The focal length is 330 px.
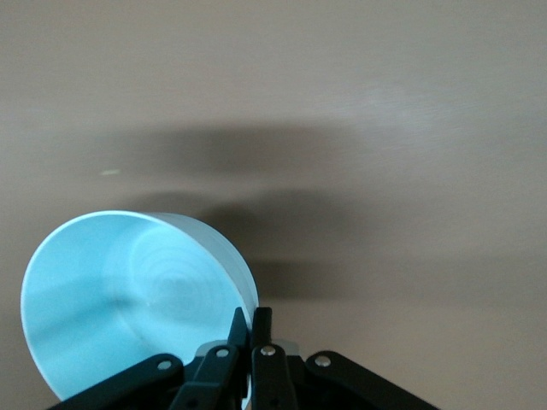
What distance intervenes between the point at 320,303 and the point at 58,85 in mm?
231

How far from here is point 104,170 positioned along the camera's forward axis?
22.8cm

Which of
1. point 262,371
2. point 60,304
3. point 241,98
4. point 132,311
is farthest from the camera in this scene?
point 241,98

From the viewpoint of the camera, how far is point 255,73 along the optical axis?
0.21 m

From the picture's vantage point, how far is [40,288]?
146mm

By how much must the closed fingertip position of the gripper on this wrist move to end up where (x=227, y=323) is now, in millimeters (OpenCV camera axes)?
(-16, 6, 22)

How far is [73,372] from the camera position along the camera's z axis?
0.509 ft

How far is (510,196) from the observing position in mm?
201

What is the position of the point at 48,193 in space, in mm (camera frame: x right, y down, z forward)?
(-164, -9, 236)

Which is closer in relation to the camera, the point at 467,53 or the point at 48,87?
the point at 467,53

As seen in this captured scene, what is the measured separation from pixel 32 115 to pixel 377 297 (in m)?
0.27

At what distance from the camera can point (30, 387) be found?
0.27 meters

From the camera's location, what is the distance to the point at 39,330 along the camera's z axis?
5.83 inches

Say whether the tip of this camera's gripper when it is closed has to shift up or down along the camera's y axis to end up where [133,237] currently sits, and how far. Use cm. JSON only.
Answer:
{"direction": "up", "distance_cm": 4.3}

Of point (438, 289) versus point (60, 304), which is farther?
point (438, 289)

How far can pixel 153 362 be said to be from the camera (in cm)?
10.9

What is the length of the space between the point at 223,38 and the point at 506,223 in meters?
0.21

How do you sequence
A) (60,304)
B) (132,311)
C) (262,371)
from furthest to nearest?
(132,311)
(60,304)
(262,371)

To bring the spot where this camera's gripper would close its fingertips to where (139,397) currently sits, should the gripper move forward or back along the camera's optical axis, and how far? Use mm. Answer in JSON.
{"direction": "back", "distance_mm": 67}

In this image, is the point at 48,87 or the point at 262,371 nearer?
the point at 262,371

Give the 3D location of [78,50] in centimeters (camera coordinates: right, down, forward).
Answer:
(-13.0, -10.3, 21.6)

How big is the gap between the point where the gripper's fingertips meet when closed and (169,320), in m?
0.06

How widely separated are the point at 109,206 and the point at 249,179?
103 mm

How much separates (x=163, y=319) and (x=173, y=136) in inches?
4.51

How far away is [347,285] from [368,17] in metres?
0.17

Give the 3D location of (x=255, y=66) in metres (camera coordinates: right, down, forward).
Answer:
(-0.013, -0.088, 0.206)

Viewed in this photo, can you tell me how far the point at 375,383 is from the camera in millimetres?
98
